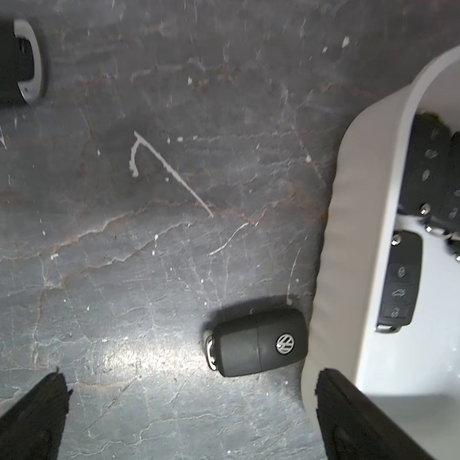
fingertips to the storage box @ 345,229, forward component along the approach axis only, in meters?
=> 0.092 meters
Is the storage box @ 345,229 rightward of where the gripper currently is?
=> Yep
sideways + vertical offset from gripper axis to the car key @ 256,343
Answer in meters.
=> Right: 0.041 meters / down: 0.059 meters
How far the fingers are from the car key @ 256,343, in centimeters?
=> 10.3 centimeters
